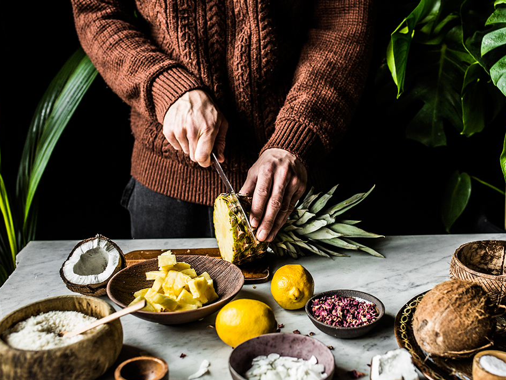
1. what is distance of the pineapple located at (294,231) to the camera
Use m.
Close to 0.950 m.
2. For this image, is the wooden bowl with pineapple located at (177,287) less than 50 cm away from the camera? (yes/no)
No.
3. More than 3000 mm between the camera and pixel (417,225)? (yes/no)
No.
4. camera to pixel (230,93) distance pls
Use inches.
I'd estimate 39.0 in.
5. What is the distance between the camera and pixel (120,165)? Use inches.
It's about 54.0 in away.
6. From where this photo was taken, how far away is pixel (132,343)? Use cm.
69.4 cm, roughly.
